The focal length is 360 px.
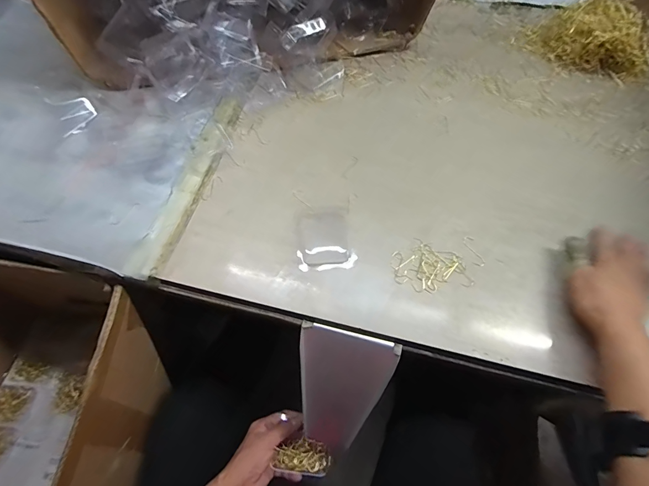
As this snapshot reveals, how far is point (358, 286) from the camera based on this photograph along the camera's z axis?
1.457 ft

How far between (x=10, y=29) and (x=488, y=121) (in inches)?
34.71

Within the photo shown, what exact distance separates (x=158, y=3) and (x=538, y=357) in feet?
2.216

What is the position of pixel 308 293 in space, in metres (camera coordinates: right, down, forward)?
(-0.019, 0.061, 0.441)

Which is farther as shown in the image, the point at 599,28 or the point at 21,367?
the point at 21,367

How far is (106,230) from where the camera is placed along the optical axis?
47.1 centimetres

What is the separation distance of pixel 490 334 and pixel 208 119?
49.9cm

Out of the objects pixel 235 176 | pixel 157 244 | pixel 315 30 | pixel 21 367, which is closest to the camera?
pixel 157 244

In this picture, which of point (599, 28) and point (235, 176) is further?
point (599, 28)

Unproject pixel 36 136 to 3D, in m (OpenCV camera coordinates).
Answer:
(-0.414, -0.154, 0.523)

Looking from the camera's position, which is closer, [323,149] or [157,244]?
[157,244]

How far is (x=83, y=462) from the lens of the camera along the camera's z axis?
403 millimetres

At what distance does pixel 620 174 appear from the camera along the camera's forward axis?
0.537m

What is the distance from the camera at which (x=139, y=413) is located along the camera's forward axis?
0.518 metres

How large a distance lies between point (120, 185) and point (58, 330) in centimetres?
41.4

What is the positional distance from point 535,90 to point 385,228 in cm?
38.8

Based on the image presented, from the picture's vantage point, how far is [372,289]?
0.442 metres

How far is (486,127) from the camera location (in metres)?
0.574

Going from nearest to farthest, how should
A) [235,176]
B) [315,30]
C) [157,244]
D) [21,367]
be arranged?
[157,244]
[235,176]
[315,30]
[21,367]

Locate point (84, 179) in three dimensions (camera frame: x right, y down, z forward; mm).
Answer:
(-330, -88, 500)

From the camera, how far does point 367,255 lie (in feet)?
1.519

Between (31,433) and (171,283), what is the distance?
470 mm

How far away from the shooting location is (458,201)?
0.507 m
